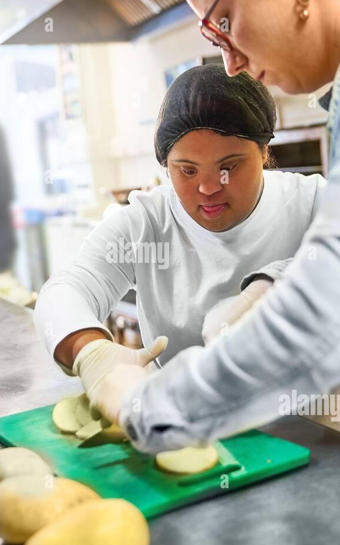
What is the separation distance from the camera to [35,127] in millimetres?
7532

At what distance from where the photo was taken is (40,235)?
6.40 m

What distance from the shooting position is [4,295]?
292 cm

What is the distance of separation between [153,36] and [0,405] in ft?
14.8

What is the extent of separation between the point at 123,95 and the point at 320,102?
205 inches

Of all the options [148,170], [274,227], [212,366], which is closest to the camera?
[212,366]

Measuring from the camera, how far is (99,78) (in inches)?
245

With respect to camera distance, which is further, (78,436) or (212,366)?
(78,436)

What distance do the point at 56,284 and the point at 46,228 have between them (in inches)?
191

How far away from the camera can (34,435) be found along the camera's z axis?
112 cm

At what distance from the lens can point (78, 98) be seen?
20.8ft

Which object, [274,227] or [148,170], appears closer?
[274,227]

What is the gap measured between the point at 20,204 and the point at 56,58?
1.62 meters

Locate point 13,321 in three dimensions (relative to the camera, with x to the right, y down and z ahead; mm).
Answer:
(-482, 151, 2164)

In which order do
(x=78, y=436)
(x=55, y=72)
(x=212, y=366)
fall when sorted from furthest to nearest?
(x=55, y=72)
(x=78, y=436)
(x=212, y=366)

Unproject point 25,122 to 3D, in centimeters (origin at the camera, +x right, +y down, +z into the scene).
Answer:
(-154, -160, 753)

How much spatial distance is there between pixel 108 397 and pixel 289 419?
1.13 feet

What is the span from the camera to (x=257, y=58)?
0.89m

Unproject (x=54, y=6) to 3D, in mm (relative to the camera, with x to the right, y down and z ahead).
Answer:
(-491, -1128, 3006)

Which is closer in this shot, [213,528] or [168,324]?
[213,528]

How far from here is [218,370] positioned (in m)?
0.71

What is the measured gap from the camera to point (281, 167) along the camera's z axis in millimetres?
3726

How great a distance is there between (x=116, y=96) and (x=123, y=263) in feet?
15.8
